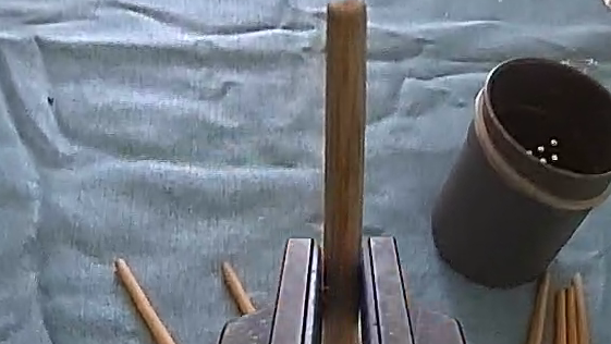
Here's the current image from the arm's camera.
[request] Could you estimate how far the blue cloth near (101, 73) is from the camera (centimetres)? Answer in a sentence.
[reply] The z-distance from the camera to the blue cloth near (101, 73) is 40.9 centimetres.
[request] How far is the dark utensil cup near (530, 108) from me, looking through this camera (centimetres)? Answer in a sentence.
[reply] Along the camera's viewing axis, the dark utensil cup near (530, 108) is 34.2 centimetres out.
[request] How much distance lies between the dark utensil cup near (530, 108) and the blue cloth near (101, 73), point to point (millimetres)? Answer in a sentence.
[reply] The distance separating the dark utensil cup near (530, 108) and the blue cloth near (101, 73) is roughly 261 millimetres.
